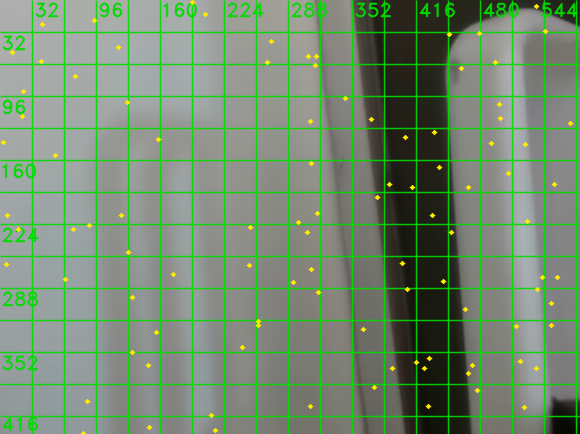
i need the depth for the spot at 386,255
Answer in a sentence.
Measured from the camera, the spot at 386,255 is 18.5 cm away.
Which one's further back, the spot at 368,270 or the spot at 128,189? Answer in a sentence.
Of the spot at 368,270 and the spot at 128,189, the one farther from the camera is the spot at 368,270.
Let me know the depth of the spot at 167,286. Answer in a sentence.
The distance between the lens and the spot at 167,286 is 16.2 cm.
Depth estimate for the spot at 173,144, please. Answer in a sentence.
The spot at 173,144 appears at a camera distance of 16.7 cm.
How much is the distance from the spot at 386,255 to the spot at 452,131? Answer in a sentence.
The real-world distance between the spot at 386,255 and the spot at 452,131 is approximately 5.7 cm.
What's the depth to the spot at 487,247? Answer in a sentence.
The distance between the lens and the spot at 487,247 is 12.6 cm.
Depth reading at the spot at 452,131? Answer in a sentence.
From the lens, the spot at 452,131 is about 13.3 cm away.
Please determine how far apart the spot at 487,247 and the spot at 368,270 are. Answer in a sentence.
The segment joining the spot at 487,247 and the spot at 368,270 has a length of 6.3 cm.
